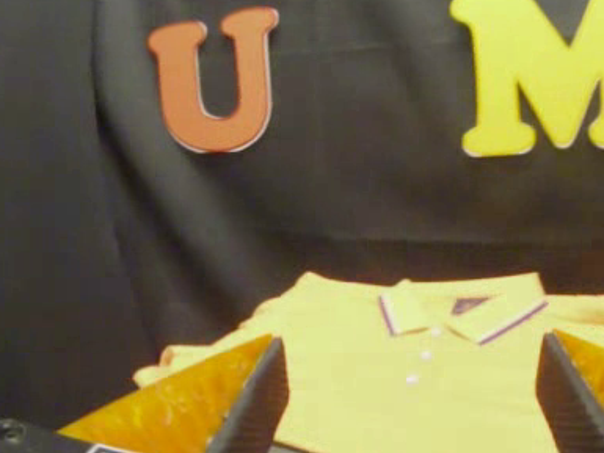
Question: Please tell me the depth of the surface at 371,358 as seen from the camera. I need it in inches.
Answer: Approximately 16.5 in

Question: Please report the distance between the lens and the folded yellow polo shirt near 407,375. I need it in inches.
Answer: Approximately 15.0 in

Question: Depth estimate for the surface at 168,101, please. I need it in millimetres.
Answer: Approximately 1091 mm

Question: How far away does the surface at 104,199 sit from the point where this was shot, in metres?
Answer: Approximately 1.198 m

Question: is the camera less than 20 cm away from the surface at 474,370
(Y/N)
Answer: N

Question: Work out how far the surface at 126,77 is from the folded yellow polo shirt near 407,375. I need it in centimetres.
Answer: Approximately 101.1 cm

